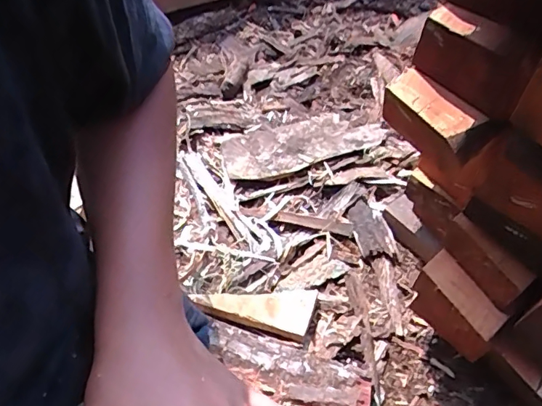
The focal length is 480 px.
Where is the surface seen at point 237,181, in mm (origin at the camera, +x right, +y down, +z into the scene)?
(-73, -47, 1049)

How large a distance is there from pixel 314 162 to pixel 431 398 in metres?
0.516

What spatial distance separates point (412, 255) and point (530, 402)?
31.8 centimetres

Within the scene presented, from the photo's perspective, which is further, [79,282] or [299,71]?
[299,71]

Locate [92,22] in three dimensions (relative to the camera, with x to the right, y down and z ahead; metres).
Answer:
(-0.087, -0.088, 0.237)

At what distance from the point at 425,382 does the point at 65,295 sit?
67.8cm

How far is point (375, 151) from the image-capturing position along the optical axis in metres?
1.064

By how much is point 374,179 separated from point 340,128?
0.179 meters

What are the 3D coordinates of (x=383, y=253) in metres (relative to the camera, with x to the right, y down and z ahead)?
(0.211, 0.094, 0.910)

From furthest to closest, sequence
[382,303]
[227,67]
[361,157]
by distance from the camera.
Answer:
[227,67] > [361,157] > [382,303]

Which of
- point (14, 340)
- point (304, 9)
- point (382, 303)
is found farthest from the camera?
point (304, 9)

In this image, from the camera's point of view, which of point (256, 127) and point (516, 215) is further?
point (256, 127)

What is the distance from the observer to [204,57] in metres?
1.387

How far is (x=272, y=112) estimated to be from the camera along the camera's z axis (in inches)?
47.61

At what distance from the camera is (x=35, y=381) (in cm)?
28.5

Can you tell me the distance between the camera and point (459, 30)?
0.536 m

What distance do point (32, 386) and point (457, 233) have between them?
0.553 m

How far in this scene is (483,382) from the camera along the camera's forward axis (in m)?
0.775

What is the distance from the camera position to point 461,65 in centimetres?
58.0

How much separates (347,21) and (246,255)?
38.61 inches

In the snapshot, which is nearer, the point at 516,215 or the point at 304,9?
the point at 516,215

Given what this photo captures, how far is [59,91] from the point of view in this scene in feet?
0.781

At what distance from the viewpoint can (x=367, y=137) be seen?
1.083m
